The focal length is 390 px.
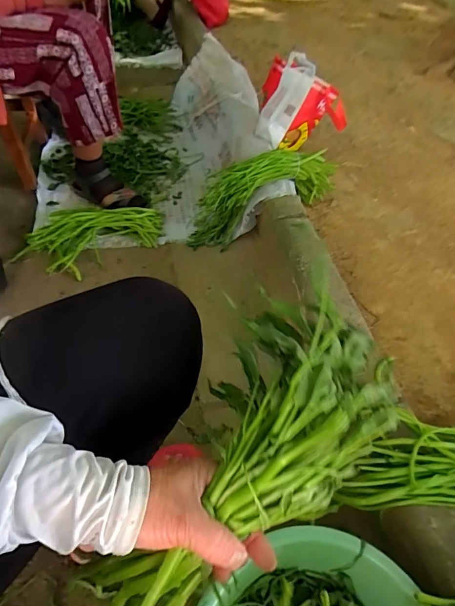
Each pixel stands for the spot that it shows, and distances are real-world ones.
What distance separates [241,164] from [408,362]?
61.5 cm

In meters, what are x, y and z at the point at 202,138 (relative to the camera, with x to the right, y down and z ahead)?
(-0.087, -0.571, 1.354)

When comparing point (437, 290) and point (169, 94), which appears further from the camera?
point (169, 94)

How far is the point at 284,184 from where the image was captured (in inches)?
40.17

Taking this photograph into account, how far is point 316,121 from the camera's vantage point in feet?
3.818

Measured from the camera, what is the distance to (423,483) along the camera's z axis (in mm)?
575

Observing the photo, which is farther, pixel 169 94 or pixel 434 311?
pixel 169 94

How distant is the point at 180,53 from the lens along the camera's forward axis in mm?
1795

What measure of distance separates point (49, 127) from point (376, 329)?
1.147m

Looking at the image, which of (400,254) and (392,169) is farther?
(392,169)

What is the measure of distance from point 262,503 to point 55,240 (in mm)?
900

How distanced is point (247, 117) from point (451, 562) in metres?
1.170

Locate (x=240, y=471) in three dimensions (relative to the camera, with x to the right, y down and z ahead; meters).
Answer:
(0.010, 0.127, 0.295)

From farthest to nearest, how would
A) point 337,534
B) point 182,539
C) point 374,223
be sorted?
point 374,223
point 337,534
point 182,539

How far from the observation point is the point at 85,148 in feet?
3.288

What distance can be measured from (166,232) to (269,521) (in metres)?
0.885

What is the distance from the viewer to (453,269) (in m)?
1.007

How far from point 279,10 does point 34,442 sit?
94.11 inches

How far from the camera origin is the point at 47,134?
1269 millimetres

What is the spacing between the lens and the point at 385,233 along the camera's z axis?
1.070 metres

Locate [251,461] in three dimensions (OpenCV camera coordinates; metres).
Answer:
(0.018, 0.119, 0.294)

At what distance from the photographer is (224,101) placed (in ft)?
4.333

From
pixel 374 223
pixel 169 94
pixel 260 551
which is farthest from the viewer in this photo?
pixel 169 94
